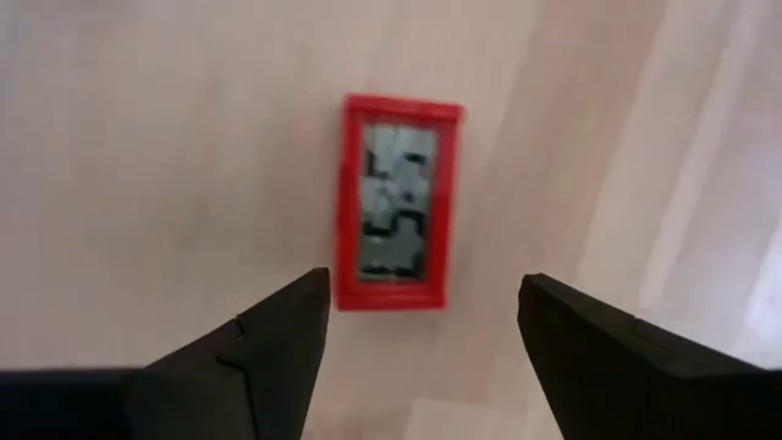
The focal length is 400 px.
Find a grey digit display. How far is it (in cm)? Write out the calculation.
Position in the image: (397, 203)
Edges: (385, 310), (404, 98)
Span in the image = sqrt((404 - 385)^2 + (310 - 98)^2) = 213 px
Actual span: about 6.8 cm
Distance from the camera = focal length * actual span / span in the image = 400 * 6.8 / 213 = 12.8 cm
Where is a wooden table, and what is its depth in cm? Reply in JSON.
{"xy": [146, 146], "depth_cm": 11.2}
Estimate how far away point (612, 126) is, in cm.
14.7
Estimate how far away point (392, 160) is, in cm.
12.1
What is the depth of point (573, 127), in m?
0.143
